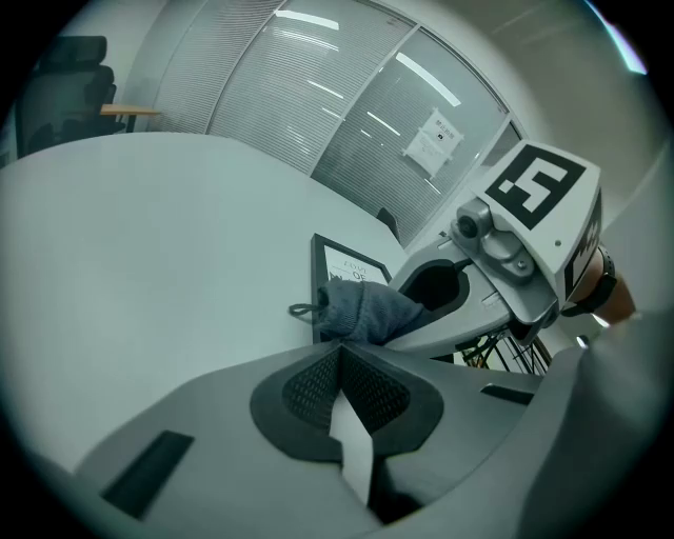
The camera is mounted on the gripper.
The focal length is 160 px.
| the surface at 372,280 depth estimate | 240mm |
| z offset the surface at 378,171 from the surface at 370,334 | 1051mm |
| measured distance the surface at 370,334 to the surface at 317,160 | 1342mm |
